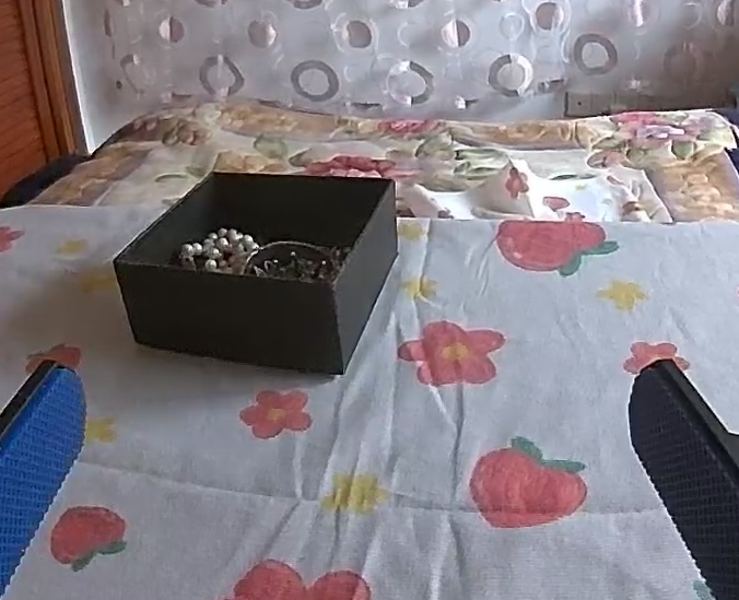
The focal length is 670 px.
Under 1.6 m from the camera, point (541, 84)? Answer in JSON.
Answer: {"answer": false}
Quick one: point (237, 19) or point (424, 487), which is farther out from the camera? Answer in JSON.
Answer: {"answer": "point (237, 19)"}
Which of these is closer to the viewer: point (487, 248) or point (391, 20)? Answer in JSON.
Answer: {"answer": "point (487, 248)"}
which is deeper point (515, 58) or point (631, 472)
Answer in JSON.
Answer: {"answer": "point (515, 58)"}
